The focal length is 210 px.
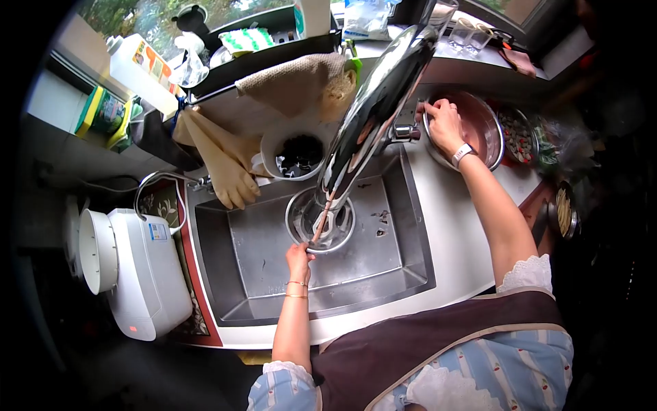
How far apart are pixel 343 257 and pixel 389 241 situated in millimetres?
173

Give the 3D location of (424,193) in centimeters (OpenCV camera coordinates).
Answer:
(23.4, -2.7, 52.9)

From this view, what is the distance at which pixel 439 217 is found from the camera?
52.0cm

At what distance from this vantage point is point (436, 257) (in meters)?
0.505

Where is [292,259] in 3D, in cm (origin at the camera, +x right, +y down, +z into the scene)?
(-11.1, 14.2, 51.7)

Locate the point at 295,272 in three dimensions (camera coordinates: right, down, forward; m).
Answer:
(-0.102, 0.168, 0.495)

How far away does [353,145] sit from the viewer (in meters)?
0.129

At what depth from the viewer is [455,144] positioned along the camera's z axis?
349mm

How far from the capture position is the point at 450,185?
1.747 feet

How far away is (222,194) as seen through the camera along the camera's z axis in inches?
18.51

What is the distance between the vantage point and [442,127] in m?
0.364

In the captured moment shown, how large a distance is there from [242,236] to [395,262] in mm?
566

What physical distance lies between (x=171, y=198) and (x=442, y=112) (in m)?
0.782

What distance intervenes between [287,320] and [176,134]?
1.596 ft

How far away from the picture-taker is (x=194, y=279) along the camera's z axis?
1.633ft

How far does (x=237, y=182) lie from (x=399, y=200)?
54.3 centimetres

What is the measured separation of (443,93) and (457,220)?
1.160 feet

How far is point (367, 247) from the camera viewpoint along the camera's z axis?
72.4 centimetres
